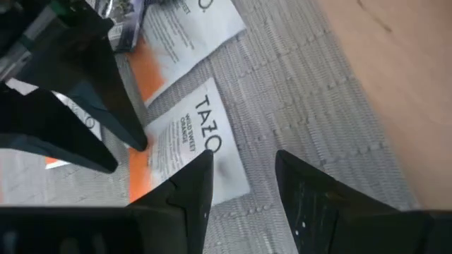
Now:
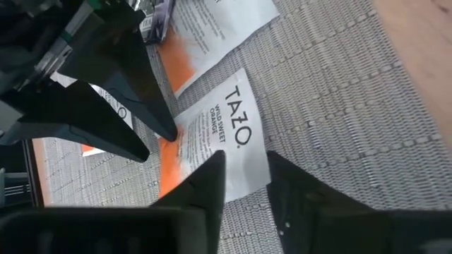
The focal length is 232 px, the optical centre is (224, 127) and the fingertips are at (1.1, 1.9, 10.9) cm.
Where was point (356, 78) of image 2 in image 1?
[316, 89]
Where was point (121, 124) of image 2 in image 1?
[88, 134]
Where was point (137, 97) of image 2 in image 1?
[105, 105]
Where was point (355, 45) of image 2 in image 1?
[315, 58]
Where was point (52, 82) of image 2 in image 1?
[8, 89]
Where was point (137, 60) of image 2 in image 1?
[105, 68]
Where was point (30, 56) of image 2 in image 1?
out of view
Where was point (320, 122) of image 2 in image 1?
[286, 131]
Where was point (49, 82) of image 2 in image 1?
[5, 89]
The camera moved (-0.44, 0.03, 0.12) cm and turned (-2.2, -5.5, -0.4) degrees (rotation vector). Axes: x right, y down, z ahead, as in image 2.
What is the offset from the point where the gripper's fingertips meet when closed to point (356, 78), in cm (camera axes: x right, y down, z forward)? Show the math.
In image 1: (316, 89)
Lens distortion: small
With the camera's turn undone = (316, 89) rotated by (2.2, 5.5, 0.4) degrees = (344, 79)
Parallax in x = 344 - 356 = -12 px
Pixels from centre = 344 - 224 = 120 px
Depth = (focal length × move right - pixels from centre × move ahead) / parallax = (232 × (-0.44) - 120 × 0.12) / (-12) = (-102.08 - 14.4) / (-12) = -116.48 / (-12) = 9.7 cm
Right of the camera = (x - centre x) × depth / focal length = (356 - 224) × 9.7 / 232 = 5.5 cm
Down from the camera = (y - centre y) × depth / focal length = (78 - 127) × 9.7 / 232 = -2.0 cm
Offset = (right, down, depth) - fingertips = (5.5, -2.0, 9.7) - (1.1, 1.9, 10.9) = (4.4, -3.9, -1.2) cm
Between the fingers? no
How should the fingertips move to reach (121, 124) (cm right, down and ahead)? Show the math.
In image 1: (88, 134)
Lens distortion: small
With the camera's turn undone = (88, 134) rotated by (2.2, 5.5, 0.4) degrees = (116, 124)
Parallax in x = 116 - 121 = -5 px, too small to triangulate
Depth by eye ≈ 15.8 cm
Right of the camera = (x - centre x) × depth / focal length = (121 - 224) × 15.8 / 232 = -7.0 cm
Down from the camera = (y - centre y) × depth / focal length = (124 - 127) × 15.8 / 232 = -0.2 cm
Offset = (right, down, depth) - fingertips = (-7.0, -0.2, 15.8) - (1.1, 1.9, 10.9) = (-8.1, -2.1, 4.9) cm
Between the fingers? no
